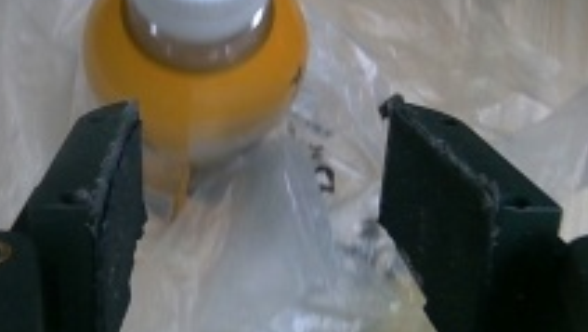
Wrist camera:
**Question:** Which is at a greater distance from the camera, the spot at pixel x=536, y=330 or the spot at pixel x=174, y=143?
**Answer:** spot at pixel x=174, y=143

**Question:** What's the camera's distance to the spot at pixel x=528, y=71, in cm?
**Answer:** 30.2

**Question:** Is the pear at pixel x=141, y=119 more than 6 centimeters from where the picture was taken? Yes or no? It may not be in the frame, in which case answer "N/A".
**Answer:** N/A

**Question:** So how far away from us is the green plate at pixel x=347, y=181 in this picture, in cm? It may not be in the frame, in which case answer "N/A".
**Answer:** N/A

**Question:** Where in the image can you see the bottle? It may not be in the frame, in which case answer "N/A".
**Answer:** x=202, y=57

